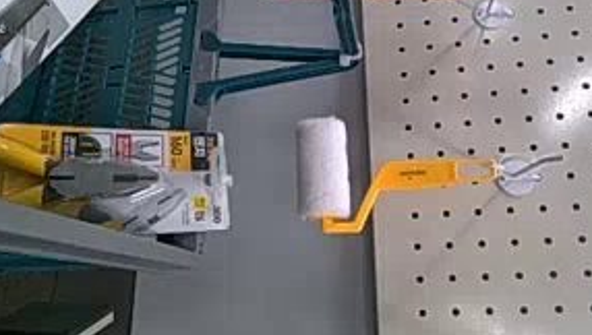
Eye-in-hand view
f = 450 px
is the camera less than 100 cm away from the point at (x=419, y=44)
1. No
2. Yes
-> 2.
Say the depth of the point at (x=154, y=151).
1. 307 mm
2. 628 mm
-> 1.
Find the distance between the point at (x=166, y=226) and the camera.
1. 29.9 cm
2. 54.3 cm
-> 1.
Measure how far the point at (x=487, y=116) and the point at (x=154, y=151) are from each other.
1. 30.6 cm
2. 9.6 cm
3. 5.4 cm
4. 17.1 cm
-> 1.
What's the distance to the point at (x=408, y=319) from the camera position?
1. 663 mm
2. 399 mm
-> 2.
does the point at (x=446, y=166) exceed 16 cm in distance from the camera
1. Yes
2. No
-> 1.
